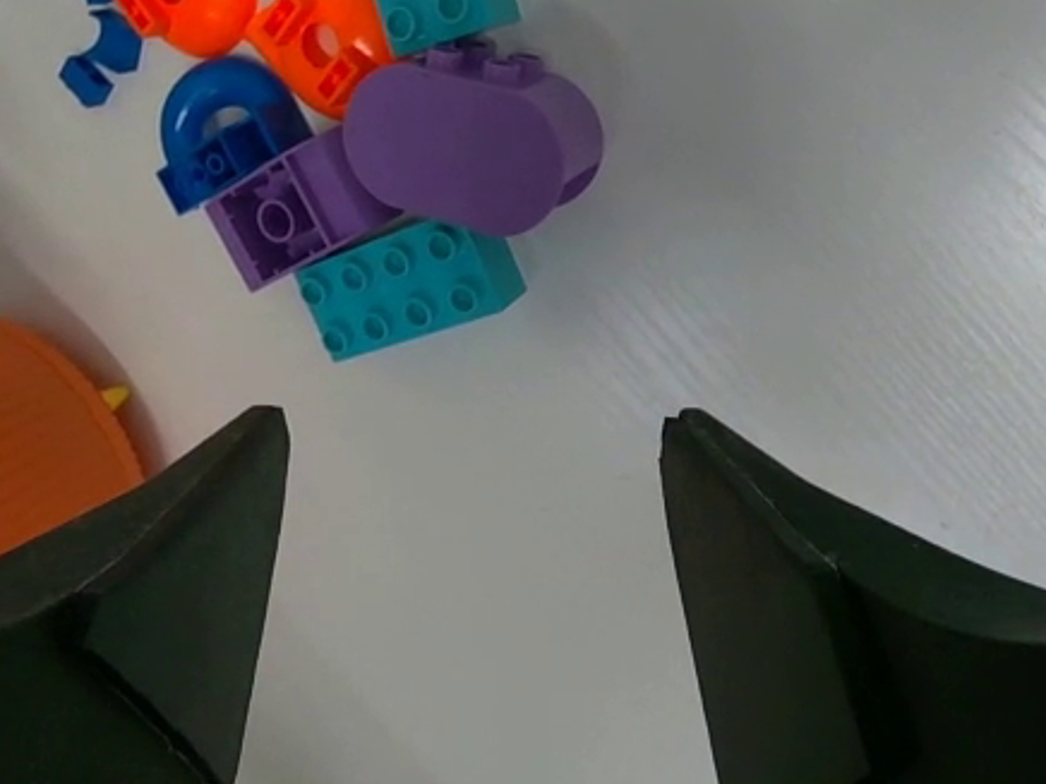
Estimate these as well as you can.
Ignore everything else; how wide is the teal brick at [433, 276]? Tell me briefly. To grasp the teal brick at [433, 276], the gripper must open about 32 mm.
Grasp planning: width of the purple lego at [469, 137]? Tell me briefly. Edge to edge, the purple lego at [469, 137] spans 44 mm.
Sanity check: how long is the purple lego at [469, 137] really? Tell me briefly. Taking its longest dimension, the purple lego at [469, 137] measures about 67 mm.
